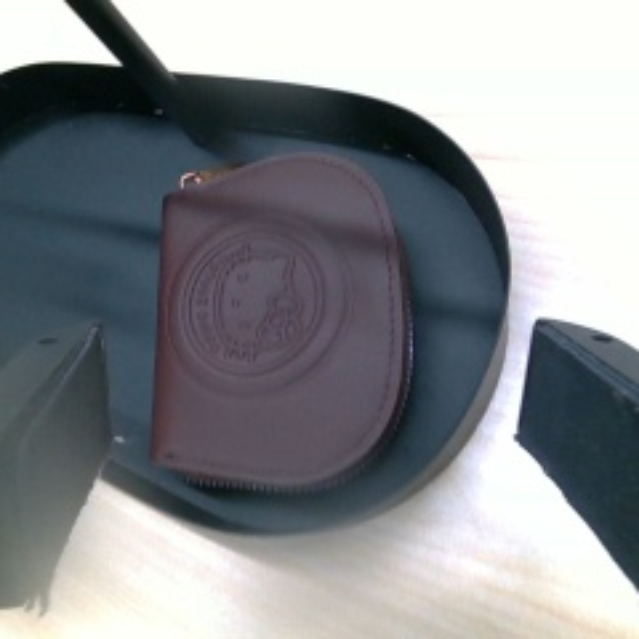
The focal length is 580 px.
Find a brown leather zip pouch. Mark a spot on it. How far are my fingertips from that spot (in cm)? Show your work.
Where the fingertips would meet: pixel (308, 352), depth ≈ 11.2 cm
Brown leather zip pouch: pixel (286, 331), depth ≈ 17.8 cm
Ahead = object depth − fingertip depth = 17.8 − 11.2 = 6.6 cm
Right of the fingertips ≈ -0.2 cm
Down from the fingertips ≈ -0.3 cm
Distance = √(ahead² + right² + down²) = √(6.6² + (-0.2)² + (-0.3)²) = 6.6 cm
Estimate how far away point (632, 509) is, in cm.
7.5
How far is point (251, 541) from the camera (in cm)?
19.1
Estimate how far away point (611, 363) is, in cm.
8.1
